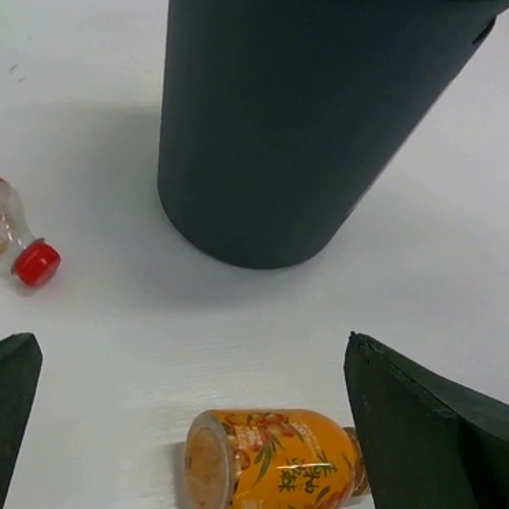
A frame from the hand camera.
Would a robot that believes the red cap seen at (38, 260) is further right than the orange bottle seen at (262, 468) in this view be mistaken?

Yes

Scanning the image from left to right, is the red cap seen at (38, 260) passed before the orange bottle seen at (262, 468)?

Yes

